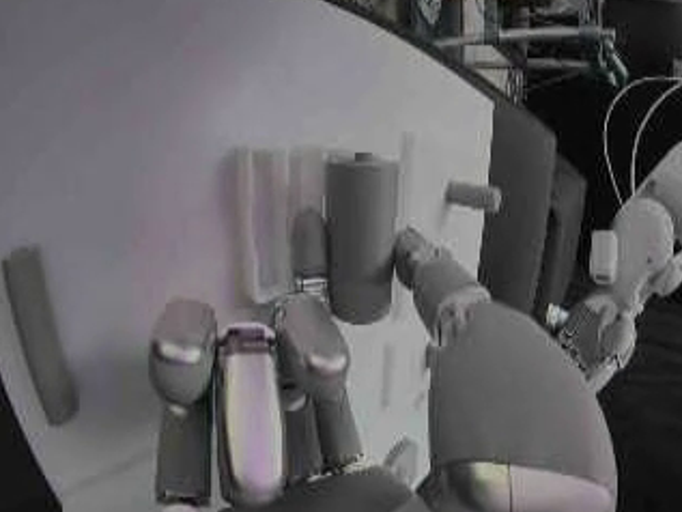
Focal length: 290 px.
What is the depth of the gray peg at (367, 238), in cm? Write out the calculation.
Real span ≈ 2.8 cm
Edge pixels: (328, 238), (394, 238)
Span in the image = 394 - 328 = 66 px
Distance from the camera = focal length * real span / span in the image = 290 * 2.8 / 66 = 12.3 cm
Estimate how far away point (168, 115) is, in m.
0.088
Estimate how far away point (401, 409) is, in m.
0.263
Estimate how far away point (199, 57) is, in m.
0.089
